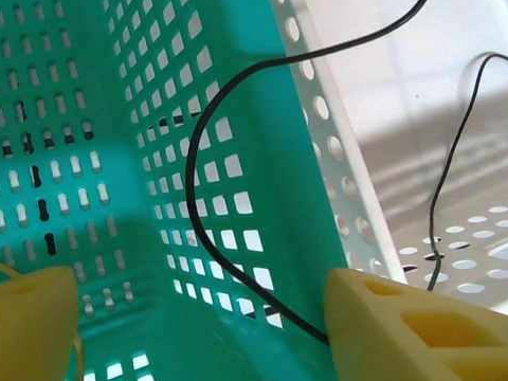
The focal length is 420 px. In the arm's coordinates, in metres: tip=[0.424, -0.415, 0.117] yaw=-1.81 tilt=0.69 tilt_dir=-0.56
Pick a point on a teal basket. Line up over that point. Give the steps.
Teal basket: at (52, 26)
Spot straight below the gripper: (142, 252)
Offset right in the picture ≈ -0.045 m
Offset up in the picture ≈ 0.103 m
Picture right, in the arm's axes = (cos(yaw), sin(yaw)) = (cos(-1.81), sin(-1.81)) = (-0.237, -0.972)
Picture up, in the arm's axes = (-sin(yaw), cos(yaw)) = (0.972, -0.237)
Move = offset right × picture right + offset up × picture up = -0.045 × (-0.237, -0.972) + 0.103 × (0.972, -0.237) = (0.111, 0.019) m
New position = tip + move = (0.424, -0.415) + (0.111, 0.019) = (0.535, -0.396) m
Length of the move = √(0.111² + 0.019²) = 0.113 m
Already lined up (within 0.02 m)? 0.113 ≥ 0.02, so no
